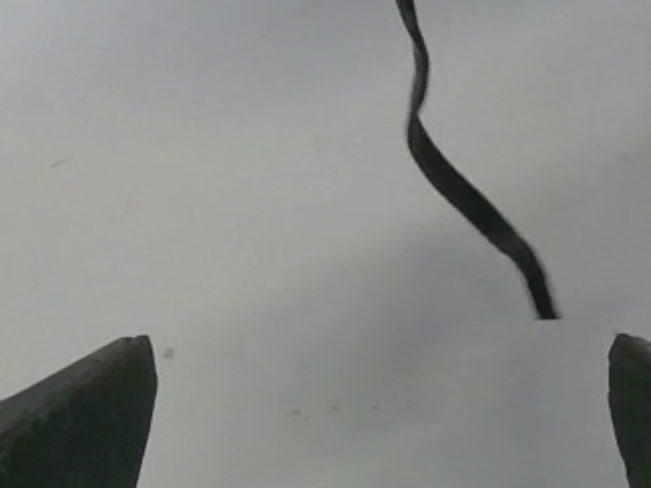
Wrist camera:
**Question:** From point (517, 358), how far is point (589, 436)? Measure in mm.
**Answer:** approximately 41 millimetres

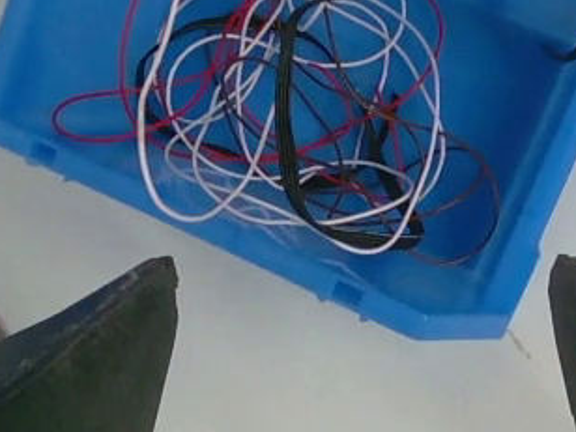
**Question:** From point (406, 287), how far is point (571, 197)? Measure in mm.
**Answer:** approximately 114 millimetres

